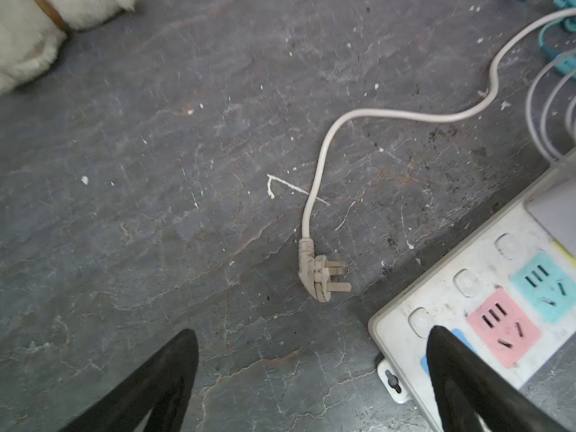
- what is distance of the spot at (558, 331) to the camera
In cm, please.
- 14.4 cm
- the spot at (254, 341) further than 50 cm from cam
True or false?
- False
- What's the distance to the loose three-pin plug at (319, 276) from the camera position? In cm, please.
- 18.2 cm
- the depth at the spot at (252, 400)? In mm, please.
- 194 mm
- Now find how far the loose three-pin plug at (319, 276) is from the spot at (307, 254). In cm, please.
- 2.6 cm
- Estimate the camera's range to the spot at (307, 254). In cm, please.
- 20.4 cm
